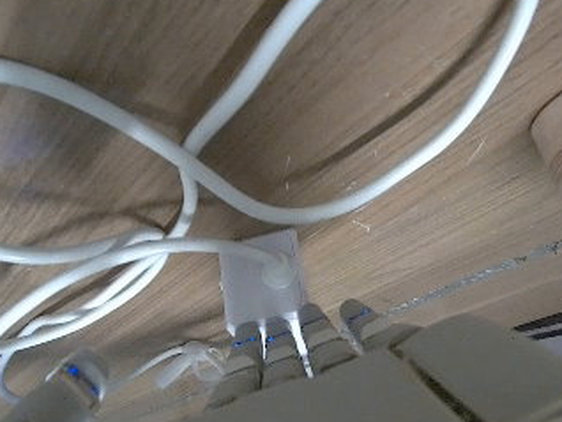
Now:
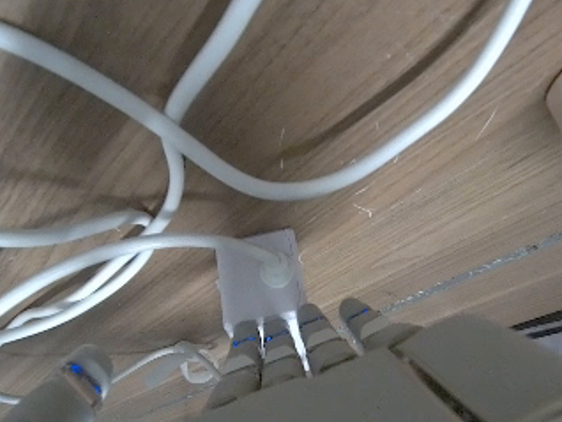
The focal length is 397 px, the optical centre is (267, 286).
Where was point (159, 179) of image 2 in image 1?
[174, 200]
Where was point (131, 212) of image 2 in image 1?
[146, 229]
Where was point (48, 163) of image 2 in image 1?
[72, 186]
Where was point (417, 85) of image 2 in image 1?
[413, 119]
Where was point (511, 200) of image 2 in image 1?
[500, 216]
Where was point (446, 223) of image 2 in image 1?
[439, 237]
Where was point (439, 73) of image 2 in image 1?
[432, 109]
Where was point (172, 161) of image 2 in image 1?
[186, 185]
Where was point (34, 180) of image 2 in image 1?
[58, 201]
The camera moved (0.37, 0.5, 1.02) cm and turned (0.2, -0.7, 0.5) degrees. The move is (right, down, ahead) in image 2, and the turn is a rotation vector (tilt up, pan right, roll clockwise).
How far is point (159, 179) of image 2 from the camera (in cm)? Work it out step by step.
In image 1: (174, 200)
Lens distortion: small, but non-square pixels can throw off triangulation
Depth ≈ 12.9 cm
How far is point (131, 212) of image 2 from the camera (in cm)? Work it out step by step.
In image 1: (146, 229)
Lens distortion: small, but non-square pixels can throw off triangulation
Depth ≈ 13.7 cm
